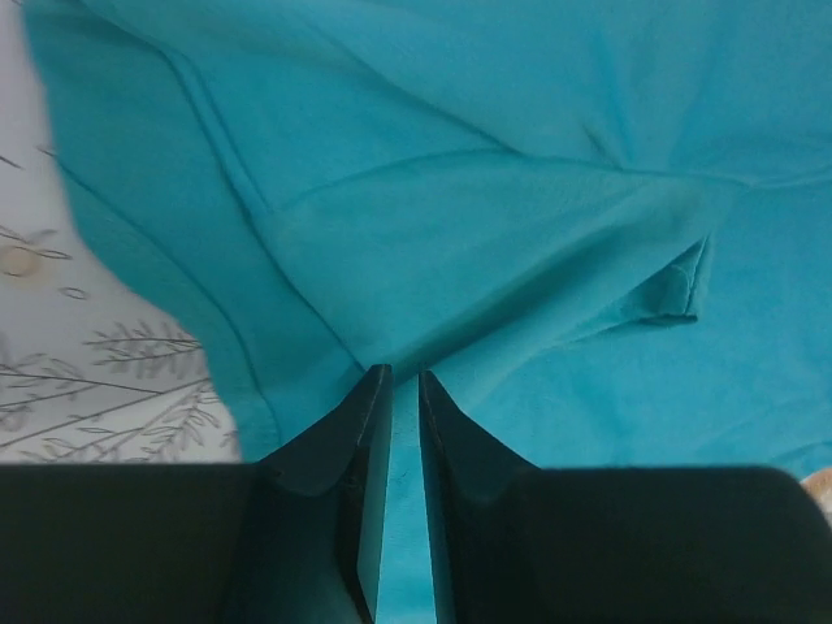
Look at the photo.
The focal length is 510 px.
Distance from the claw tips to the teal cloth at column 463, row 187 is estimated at 6.1 cm.
